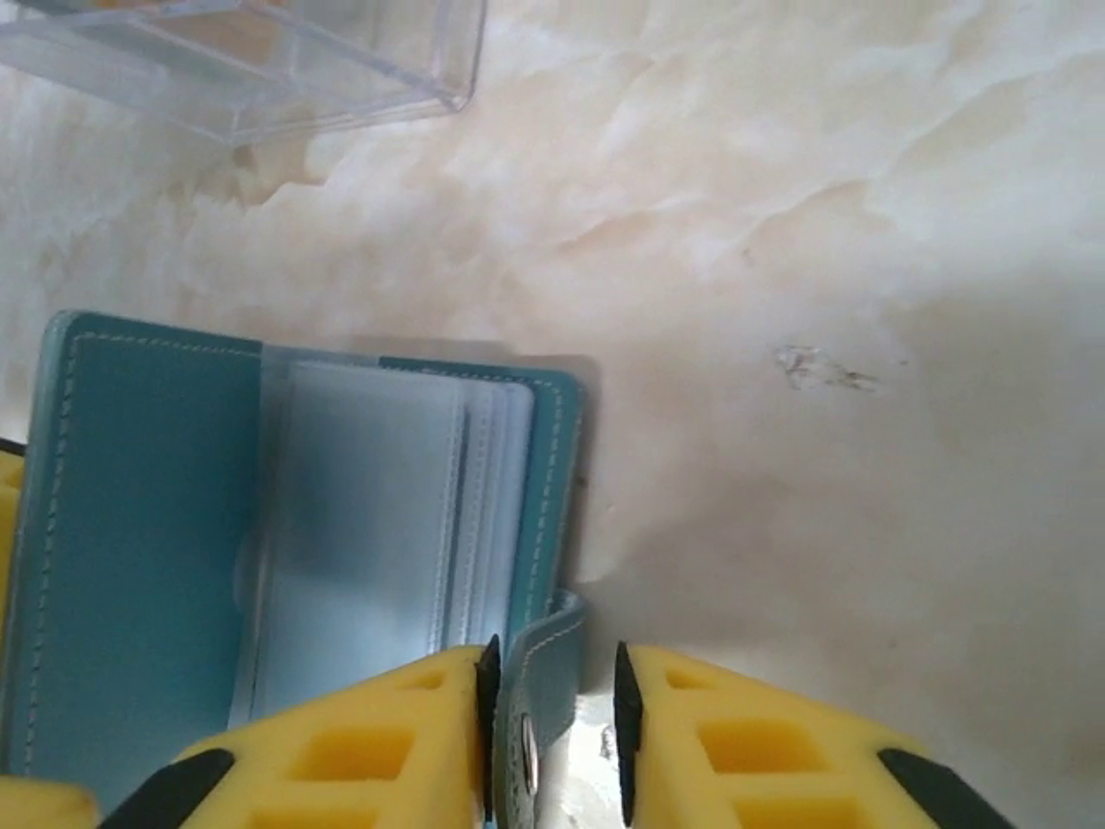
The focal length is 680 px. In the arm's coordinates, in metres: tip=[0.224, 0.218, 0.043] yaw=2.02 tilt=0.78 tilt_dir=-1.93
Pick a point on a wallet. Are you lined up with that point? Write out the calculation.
Wallet: at (263, 525)
Where the gripper would land, going straight down: (557, 678)
Error right in the picture ≈ -0.093 m
Error up in the picture ≈ 0.016 m
Picture right, in the arm's axes = (cos(yaw), sin(yaw)) = (cos(2.02), sin(2.02)) = (-0.434, 0.901)
Picture up, in the arm's axes = (-sin(yaw), cos(yaw)) = (-0.901, -0.434)
Move = error right × picture right + error up × picture up = -0.093 × (-0.434, 0.901) + 0.016 × (-0.901, -0.434) = (0.026, -0.091) m
New position = tip + move = (0.224, 0.218) + (0.026, -0.091) = (0.250, 0.127) m
Length of the move = √(0.026² + (-0.091)²) = 0.095 m
Lined up (within 0.02 m)? 0.095 ≥ 0.02, so no
